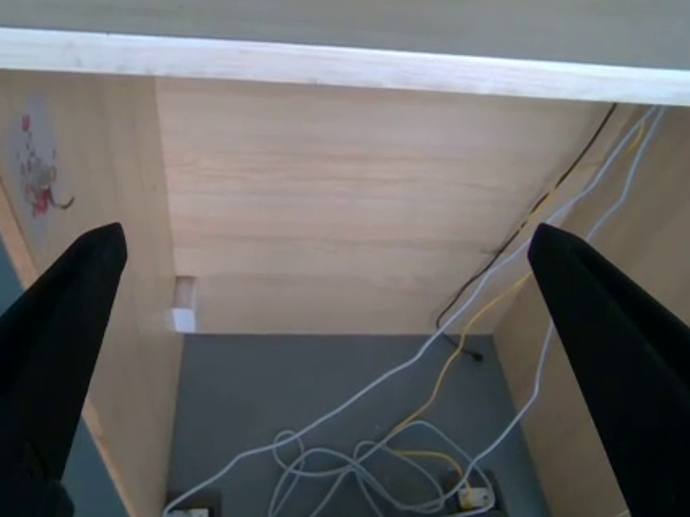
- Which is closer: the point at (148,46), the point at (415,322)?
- the point at (148,46)
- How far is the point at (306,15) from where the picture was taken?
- 0.231m
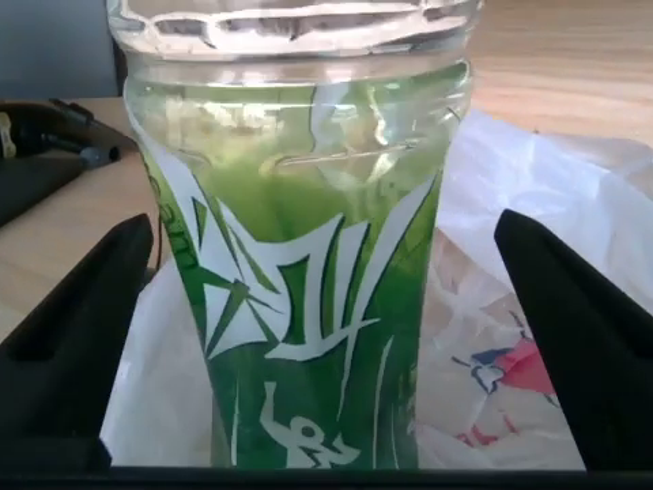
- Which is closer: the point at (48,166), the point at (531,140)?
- the point at (531,140)
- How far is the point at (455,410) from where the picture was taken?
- 0.206m
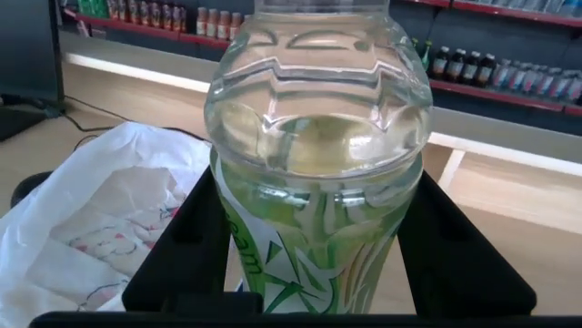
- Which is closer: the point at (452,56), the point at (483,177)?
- the point at (483,177)
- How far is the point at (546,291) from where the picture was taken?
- 0.448m
